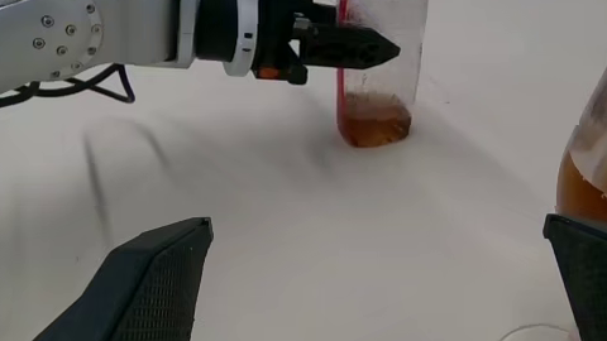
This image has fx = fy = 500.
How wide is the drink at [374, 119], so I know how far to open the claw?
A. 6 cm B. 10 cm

A

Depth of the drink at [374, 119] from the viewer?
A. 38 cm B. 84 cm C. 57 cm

A

